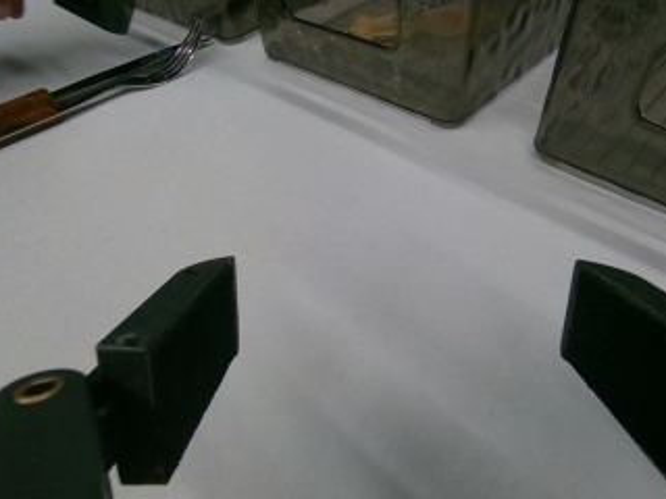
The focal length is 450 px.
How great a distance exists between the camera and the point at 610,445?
11.7cm

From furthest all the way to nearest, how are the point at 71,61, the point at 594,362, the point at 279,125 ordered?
1. the point at 71,61
2. the point at 279,125
3. the point at 594,362

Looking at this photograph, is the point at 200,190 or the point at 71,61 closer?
the point at 200,190

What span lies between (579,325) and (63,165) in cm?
25.0

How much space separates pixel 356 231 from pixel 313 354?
5.6 centimetres

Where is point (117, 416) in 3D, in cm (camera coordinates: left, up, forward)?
(3.0, -2.4, 6.5)

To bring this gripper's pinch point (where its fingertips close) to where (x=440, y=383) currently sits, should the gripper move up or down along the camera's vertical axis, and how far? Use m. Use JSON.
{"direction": "down", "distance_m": 0.034}

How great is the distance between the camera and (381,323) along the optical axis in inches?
6.01

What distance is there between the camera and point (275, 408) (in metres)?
0.138

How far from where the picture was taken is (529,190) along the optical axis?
0.187 m

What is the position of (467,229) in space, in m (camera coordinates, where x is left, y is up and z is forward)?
(-0.053, 0.008, 0.176)

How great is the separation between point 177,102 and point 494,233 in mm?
200

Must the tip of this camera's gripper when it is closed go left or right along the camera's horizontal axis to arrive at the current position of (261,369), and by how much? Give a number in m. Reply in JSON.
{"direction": "left", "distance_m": 0.038}

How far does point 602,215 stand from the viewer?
0.172m

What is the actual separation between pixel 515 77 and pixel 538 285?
0.143 m

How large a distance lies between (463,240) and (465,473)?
0.085 meters

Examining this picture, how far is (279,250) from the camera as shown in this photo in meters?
0.181

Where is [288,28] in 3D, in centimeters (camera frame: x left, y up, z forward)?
(2.5, 12.8, 26.2)

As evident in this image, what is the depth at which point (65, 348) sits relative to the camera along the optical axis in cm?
16.3

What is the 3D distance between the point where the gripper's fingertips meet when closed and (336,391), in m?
0.048

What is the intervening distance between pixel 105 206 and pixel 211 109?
0.084m

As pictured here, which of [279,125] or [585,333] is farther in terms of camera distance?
[279,125]

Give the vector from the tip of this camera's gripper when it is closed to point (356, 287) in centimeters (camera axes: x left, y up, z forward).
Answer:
(0.6, -0.7, 5.2)

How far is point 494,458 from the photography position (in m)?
0.120

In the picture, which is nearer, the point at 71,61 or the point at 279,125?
the point at 279,125

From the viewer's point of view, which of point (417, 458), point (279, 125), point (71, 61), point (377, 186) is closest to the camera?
point (417, 458)

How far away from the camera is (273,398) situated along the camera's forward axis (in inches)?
5.51
